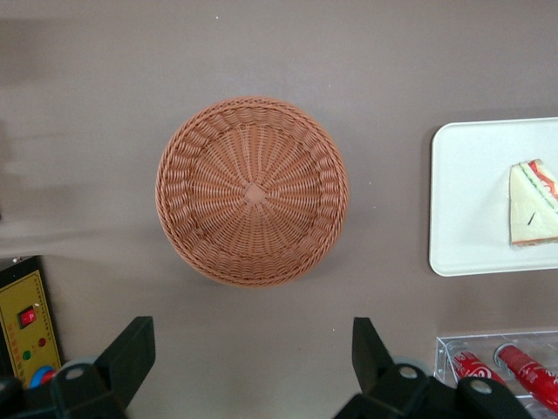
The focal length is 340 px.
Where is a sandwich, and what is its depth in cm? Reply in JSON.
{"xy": [534, 202], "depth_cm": 55.8}
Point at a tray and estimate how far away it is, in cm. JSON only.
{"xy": [472, 201], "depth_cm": 58.4}
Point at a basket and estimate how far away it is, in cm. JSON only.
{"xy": [253, 189], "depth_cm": 55.5}
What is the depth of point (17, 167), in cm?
54.9
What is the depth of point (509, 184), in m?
0.582
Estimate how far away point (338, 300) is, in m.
0.611
